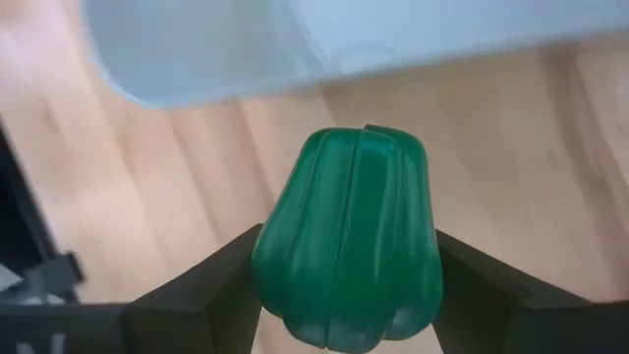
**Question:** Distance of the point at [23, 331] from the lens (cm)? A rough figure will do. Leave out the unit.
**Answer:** 3

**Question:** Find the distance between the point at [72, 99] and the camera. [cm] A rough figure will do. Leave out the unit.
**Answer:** 22

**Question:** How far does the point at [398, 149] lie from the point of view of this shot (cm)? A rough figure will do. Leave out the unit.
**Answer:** 8

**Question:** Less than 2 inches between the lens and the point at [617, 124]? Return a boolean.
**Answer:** false

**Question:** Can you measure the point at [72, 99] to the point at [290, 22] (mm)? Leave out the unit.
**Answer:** 177

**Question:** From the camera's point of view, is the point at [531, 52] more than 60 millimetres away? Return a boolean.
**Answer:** true

